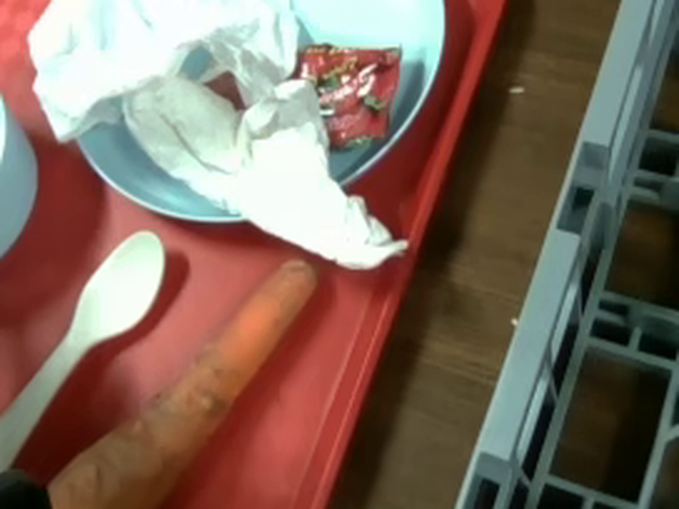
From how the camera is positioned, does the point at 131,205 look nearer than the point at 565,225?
No

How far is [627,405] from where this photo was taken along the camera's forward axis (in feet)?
0.977

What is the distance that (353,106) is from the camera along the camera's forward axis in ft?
1.147

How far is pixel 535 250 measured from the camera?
32.8 cm

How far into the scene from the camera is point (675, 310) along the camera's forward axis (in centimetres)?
29.2

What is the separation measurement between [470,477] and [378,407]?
0.361 ft

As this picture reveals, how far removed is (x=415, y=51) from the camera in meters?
0.364

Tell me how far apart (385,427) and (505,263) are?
0.082 m

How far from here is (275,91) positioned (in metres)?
0.317

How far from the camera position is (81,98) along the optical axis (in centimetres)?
34.3

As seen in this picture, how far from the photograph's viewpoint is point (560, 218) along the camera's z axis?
22.8 centimetres

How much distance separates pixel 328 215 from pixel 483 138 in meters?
0.085

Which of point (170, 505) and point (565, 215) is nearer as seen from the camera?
point (565, 215)

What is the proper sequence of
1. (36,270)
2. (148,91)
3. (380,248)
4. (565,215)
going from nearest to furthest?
(565,215) < (380,248) < (148,91) < (36,270)

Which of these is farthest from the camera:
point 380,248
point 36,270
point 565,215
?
point 36,270

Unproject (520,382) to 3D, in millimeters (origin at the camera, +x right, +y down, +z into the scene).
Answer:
(48, 34, 217)

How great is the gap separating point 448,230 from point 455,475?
3.89 inches

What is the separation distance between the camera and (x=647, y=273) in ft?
1.025

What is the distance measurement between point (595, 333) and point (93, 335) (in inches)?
8.12

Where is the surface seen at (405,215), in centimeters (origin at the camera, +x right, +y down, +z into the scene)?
(2.8, -1.6, 33.9)

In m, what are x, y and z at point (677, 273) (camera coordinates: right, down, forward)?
(0.130, 0.007, 0.310)

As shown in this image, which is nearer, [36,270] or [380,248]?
[380,248]

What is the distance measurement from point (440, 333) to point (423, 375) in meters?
0.018
